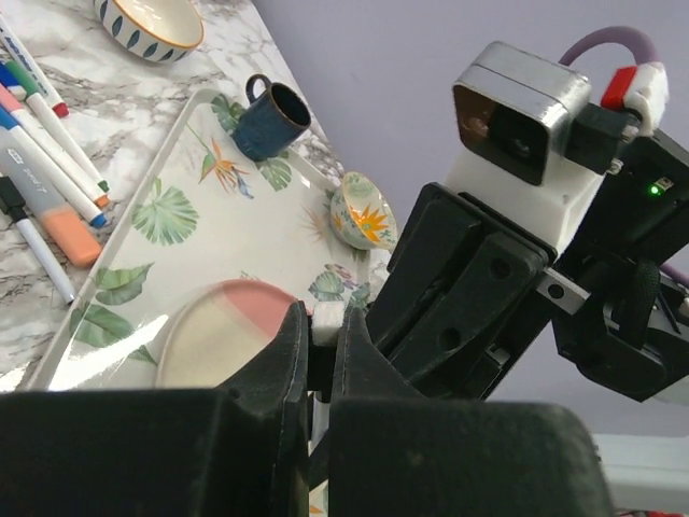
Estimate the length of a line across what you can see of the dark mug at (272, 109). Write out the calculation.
Actual span ~ 9.2 cm
Edges: (237, 145), (291, 91)
Apparent span = sqrt((291 - 237)**2 + (145 - 91)**2) = 76 px
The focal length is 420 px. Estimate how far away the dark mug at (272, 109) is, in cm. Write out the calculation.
Depth = focal length * actual span / apparent span = 420 * 9.2 / 76 = 50.8 cm
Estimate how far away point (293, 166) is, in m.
0.585
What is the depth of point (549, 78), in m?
0.130
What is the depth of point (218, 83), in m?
0.543
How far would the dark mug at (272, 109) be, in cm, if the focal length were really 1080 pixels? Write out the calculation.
Depth = focal length * actual span / apparent span = 1080 * 9.2 / 76 = 130.7 cm
